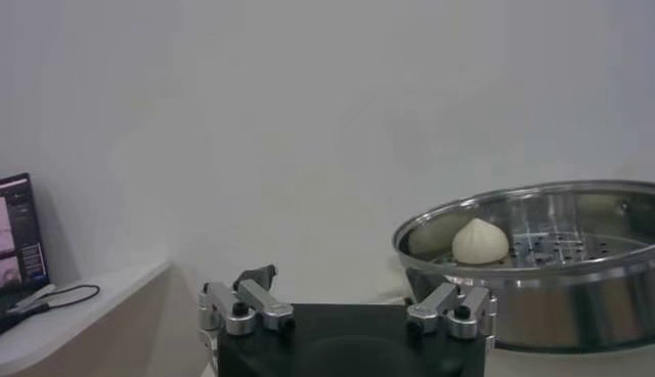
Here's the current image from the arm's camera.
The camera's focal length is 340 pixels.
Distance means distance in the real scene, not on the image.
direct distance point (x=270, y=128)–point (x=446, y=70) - 36.5 cm
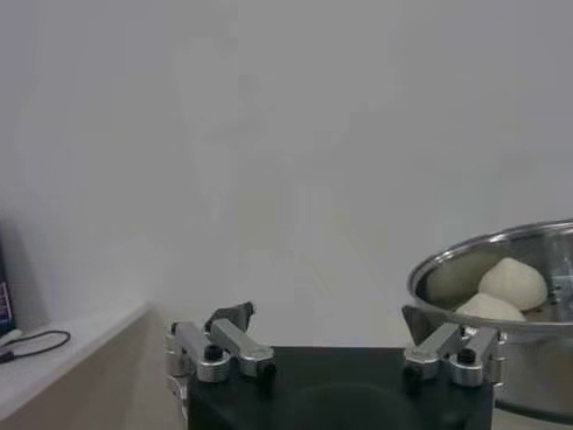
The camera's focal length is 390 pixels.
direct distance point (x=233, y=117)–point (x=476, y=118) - 41.4 cm
